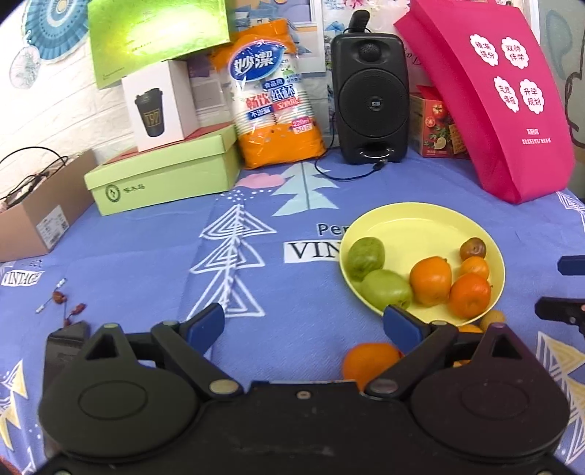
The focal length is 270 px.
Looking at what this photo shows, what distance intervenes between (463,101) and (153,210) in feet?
1.764

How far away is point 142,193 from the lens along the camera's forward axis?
405 millimetres

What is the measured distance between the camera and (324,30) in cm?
40.3

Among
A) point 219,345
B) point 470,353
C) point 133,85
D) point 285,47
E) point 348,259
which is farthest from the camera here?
point 285,47

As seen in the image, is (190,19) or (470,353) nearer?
(470,353)

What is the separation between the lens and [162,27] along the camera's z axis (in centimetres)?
29.9

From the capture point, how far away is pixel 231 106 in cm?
42.4

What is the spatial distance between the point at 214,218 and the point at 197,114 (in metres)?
0.271

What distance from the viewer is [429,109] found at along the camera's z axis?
399 mm

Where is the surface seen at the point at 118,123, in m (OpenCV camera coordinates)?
(-0.414, -0.264, 0.468)

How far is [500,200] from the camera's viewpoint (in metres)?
0.344

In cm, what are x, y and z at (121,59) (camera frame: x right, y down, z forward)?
(-31.8, -32.1, 32.0)

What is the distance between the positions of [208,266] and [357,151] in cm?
30.7

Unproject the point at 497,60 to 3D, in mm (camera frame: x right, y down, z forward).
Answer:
(362, -334, 320)

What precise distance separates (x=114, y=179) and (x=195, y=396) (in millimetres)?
465

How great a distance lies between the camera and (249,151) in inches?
17.61

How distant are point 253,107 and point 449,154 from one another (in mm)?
367

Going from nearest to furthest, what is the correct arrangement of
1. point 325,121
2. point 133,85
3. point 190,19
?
point 190,19, point 133,85, point 325,121

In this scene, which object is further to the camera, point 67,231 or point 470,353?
point 67,231

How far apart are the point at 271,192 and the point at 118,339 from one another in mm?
354

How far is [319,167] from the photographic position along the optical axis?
1.483ft

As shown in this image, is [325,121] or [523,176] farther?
[325,121]

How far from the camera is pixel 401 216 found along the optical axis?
1.078 ft
